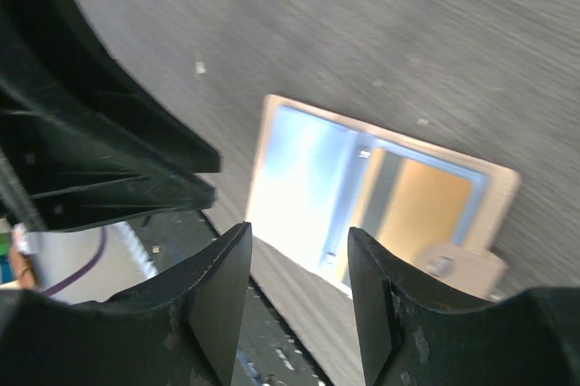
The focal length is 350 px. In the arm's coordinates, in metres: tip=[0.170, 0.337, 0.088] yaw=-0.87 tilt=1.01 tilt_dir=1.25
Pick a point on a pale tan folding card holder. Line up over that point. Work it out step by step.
Pale tan folding card holder: pixel (347, 174)
Going straight down, the gripper lands at: (371, 217)
Gap right in the image ≈ -0.015 m
Gap up in the image ≈ 0.024 m
Image right, in the arm's axes = (cos(yaw), sin(yaw)) = (cos(-0.87), sin(-0.87)) = (0.645, -0.764)
Image up, in the arm's axes = (-sin(yaw), cos(yaw)) = (0.764, 0.645)
Move = gap right × image right + gap up × image up = -0.015 × (0.645, -0.764) + 0.024 × (0.764, 0.645) = (0.009, 0.027) m
Goal = tip + move = (0.170, 0.337) + (0.009, 0.027) = (0.179, 0.364) m
Length of the move = √(0.009² + 0.027²) = 0.028 m
Lined up before the move (within 0.02 m)? 0.028 ≥ 0.02, so no
